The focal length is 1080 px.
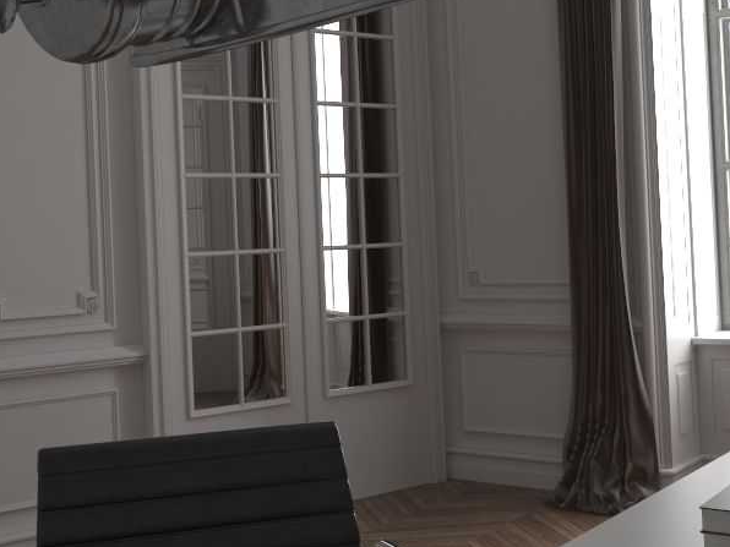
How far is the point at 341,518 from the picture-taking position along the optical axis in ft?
5.66

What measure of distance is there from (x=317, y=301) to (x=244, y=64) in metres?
1.11

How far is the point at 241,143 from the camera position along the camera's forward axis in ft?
15.4

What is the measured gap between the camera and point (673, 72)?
193 inches

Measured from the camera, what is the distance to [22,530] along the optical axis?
4.16 metres

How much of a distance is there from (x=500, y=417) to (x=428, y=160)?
1.30m

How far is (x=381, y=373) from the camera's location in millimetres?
5158

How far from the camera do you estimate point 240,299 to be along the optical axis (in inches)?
184

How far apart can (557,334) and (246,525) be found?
3.56 meters

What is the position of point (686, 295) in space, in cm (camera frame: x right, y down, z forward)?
(147, 10, 498)

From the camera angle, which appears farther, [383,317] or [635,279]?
[383,317]

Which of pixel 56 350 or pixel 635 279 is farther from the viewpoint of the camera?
pixel 635 279

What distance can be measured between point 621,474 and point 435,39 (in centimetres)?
227

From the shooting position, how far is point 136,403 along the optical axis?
4.44m

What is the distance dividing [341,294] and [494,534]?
1286 millimetres

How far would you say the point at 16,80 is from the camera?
13.5 ft

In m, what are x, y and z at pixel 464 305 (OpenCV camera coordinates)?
(0.49, 0.16, 5.37)

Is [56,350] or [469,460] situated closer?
[56,350]

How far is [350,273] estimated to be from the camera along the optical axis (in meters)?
5.05

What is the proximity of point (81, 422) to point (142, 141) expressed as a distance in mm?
1148

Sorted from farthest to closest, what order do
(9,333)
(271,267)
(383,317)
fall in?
(383,317)
(271,267)
(9,333)

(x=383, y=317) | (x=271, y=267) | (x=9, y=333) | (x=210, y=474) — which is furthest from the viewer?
(x=383, y=317)

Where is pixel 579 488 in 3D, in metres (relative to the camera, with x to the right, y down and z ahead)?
(0.93, 0.93, 4.76)
